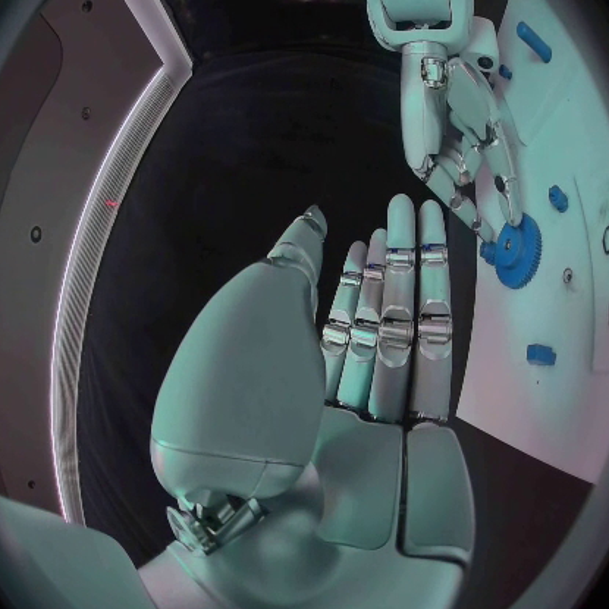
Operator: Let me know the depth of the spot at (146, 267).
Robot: 70.8 cm.
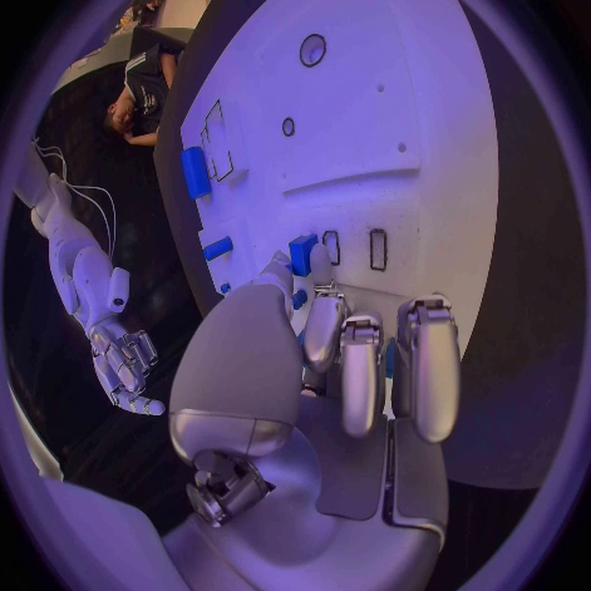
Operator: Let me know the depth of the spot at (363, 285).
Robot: 12.7 cm.
